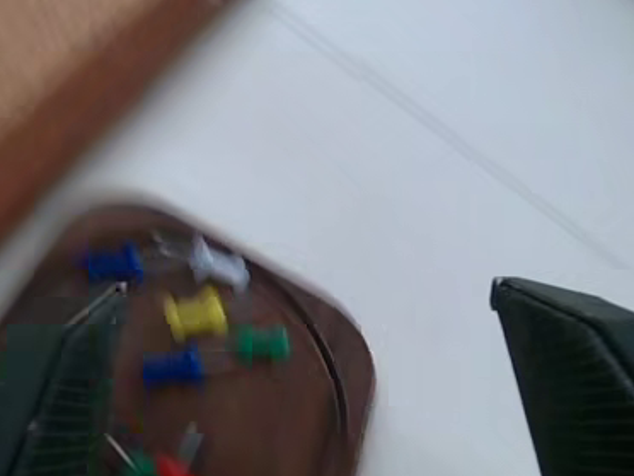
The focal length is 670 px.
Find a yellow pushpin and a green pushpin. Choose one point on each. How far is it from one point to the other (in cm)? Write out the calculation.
Yellow pushpin: pixel (201, 314), depth ≈ 17.1 cm
Green pushpin: pixel (254, 343), depth ≈ 17.6 cm
Offset in the image plane ≈ 1.6 cm
Depth offset = 17.6 - 17.1 = 0.5 cm
Distance = √(offset in the image plane² + depth offset²) = √(1.6² + 0.5²) = 1.7 cm
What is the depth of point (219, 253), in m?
0.182
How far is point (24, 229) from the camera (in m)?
0.165
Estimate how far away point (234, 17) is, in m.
0.244
